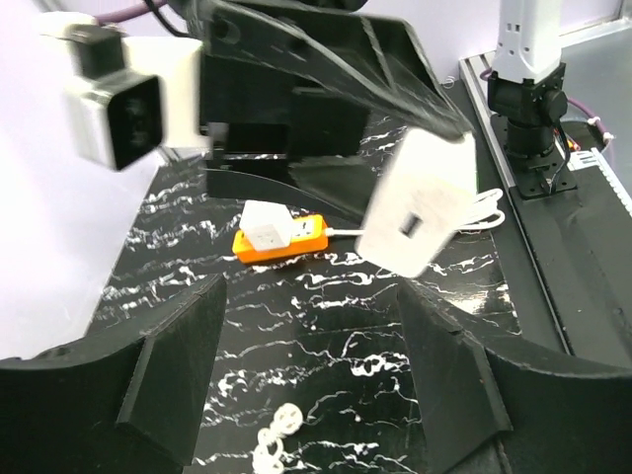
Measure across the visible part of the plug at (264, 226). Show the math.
Physical span: about 8.8 cm
Edges: (240, 226), (294, 226)
Span in pixels = 294 - 240 = 54 px
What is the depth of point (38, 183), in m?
0.659
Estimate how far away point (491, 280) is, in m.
0.490
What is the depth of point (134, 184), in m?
0.889
